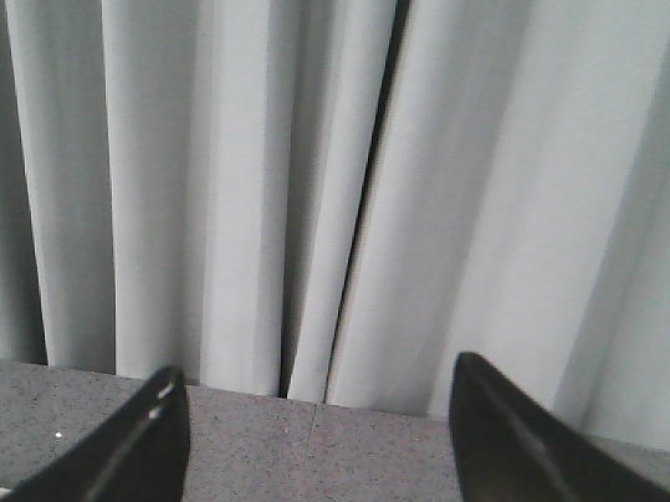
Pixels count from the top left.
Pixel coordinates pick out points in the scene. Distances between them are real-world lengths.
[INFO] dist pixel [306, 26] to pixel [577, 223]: 306 millimetres
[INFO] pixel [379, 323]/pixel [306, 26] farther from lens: Pixel [379, 323]
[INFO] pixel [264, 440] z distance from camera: 620 millimetres
